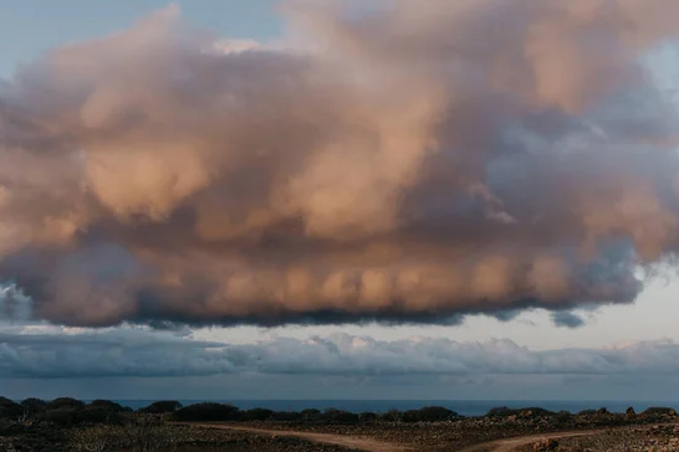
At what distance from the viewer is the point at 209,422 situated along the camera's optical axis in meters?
67.3

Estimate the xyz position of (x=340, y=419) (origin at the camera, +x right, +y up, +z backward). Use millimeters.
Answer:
(54, -18812, -68495)

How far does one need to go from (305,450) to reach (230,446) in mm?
5721

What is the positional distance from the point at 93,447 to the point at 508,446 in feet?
90.1

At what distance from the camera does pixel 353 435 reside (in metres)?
55.9

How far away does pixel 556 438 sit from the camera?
51.0 metres

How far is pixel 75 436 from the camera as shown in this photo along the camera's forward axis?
52228mm

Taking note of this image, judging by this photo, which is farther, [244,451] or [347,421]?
[347,421]

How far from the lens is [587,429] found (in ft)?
191

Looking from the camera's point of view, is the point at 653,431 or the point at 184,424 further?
the point at 184,424

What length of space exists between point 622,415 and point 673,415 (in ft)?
14.9

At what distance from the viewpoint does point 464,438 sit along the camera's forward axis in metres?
52.8

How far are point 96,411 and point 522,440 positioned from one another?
4042 centimetres

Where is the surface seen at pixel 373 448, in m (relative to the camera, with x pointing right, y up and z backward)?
(2.37, -15.55, -49.09)

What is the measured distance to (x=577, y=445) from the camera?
154 ft

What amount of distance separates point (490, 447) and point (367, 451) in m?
8.63

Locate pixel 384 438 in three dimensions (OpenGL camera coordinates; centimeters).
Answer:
(345, -1627, -5376)

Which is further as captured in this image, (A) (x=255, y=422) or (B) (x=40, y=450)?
(A) (x=255, y=422)

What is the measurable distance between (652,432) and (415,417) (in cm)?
2604

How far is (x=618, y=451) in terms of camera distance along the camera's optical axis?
4380 cm

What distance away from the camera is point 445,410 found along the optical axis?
78.8 m
